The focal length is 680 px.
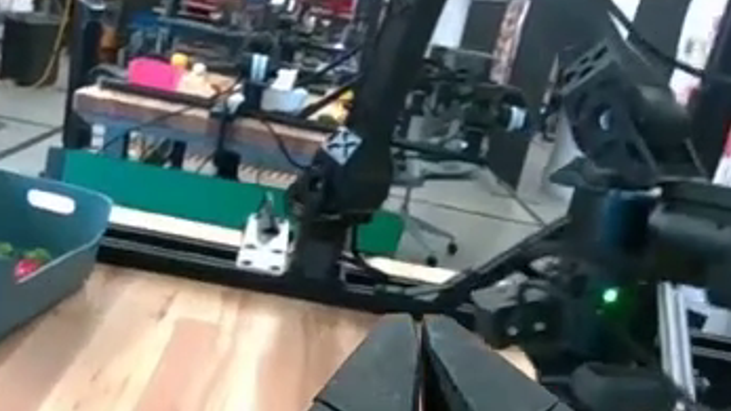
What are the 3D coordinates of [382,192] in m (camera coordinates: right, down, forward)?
(0.017, -0.012, 0.704)

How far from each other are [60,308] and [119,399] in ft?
0.479

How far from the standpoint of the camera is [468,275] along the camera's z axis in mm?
716

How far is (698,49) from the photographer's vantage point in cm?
365.5

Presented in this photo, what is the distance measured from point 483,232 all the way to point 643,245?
3893mm

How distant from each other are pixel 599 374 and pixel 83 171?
152.6cm

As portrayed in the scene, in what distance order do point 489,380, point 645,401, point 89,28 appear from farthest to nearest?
1. point 89,28
2. point 645,401
3. point 489,380

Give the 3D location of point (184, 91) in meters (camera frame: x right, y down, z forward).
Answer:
(-0.497, -0.311, 1.882)

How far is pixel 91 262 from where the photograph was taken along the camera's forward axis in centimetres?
62.3

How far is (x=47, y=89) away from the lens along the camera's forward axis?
18.046 feet

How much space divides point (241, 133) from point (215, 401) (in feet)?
4.210

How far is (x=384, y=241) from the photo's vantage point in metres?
1.823

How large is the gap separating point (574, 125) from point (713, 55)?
29.6 cm

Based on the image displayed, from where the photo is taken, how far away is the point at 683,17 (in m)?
3.858

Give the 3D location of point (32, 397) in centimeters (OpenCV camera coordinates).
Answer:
(-22.5, 13.0, 45.2)

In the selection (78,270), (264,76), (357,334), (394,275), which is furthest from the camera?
(264,76)

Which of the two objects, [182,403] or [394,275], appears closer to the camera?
[182,403]

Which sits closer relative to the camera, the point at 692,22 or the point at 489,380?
the point at 489,380

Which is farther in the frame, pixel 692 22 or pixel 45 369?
pixel 692 22

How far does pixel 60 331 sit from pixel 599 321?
41.5 cm

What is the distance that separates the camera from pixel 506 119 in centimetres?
164.3

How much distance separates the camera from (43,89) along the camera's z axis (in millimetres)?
5463

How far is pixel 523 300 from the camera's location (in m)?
0.477
